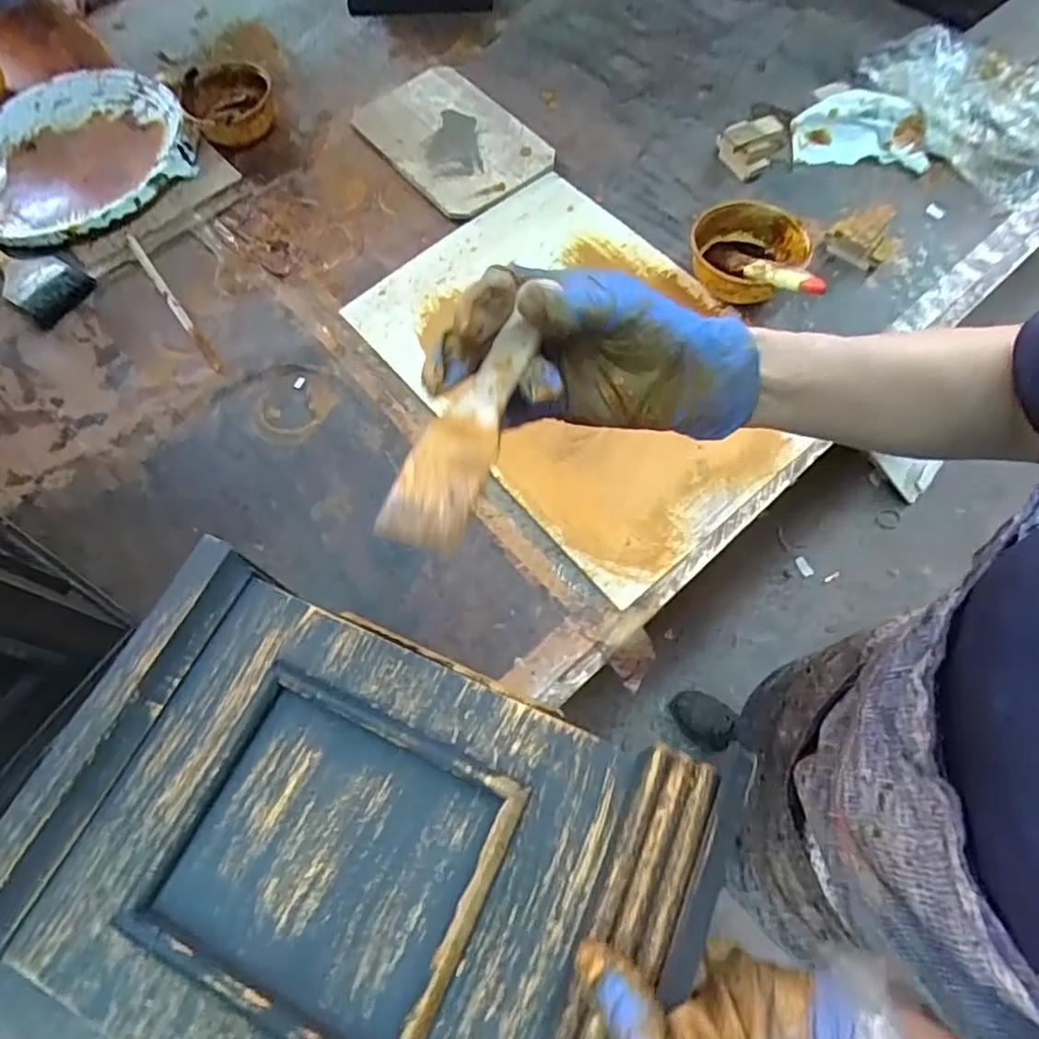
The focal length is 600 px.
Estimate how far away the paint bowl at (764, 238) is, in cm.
60.9
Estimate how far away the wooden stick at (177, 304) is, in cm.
67.2
